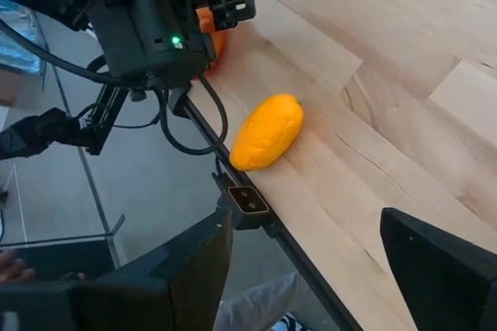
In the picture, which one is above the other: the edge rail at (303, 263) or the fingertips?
the fingertips
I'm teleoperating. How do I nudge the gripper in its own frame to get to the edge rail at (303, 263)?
11 millimeters to the right, 162 millimeters down and 179 millimeters forward
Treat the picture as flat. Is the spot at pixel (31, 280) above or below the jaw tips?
below
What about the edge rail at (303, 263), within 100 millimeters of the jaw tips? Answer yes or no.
no
